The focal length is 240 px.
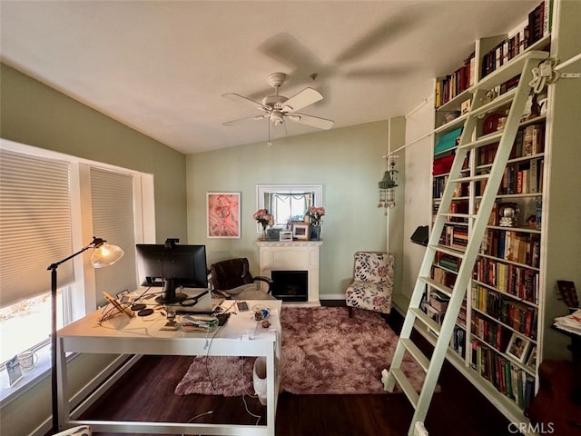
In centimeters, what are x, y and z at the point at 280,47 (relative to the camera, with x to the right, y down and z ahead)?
(-7, -118, 166)

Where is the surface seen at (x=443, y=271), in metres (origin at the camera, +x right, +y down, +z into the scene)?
(1.69, 0.59, 2.64)

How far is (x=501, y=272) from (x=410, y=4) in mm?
2014

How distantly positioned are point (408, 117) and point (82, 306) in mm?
4591

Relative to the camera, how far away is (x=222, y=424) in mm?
1712

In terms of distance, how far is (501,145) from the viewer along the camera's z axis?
1470mm

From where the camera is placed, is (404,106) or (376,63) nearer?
(376,63)

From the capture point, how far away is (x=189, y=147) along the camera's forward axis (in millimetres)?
3709

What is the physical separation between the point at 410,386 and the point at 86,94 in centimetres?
331

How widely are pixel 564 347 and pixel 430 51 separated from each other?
2368 millimetres

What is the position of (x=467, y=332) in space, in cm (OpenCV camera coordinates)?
(163, 106, 220)

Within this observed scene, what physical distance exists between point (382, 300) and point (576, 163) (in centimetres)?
227

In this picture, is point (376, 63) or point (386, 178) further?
point (386, 178)

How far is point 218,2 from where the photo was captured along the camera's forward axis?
1196 mm

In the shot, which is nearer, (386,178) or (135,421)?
(135,421)

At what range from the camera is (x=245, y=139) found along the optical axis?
3.74 meters

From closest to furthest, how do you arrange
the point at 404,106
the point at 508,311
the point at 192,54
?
the point at 192,54, the point at 508,311, the point at 404,106

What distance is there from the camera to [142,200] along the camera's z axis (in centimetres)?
301

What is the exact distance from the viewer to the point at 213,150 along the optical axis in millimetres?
4070

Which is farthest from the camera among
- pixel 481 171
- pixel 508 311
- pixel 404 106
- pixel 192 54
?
pixel 404 106

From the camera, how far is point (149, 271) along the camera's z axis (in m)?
1.96

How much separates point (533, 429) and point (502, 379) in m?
0.37

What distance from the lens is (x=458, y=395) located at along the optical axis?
2016 millimetres
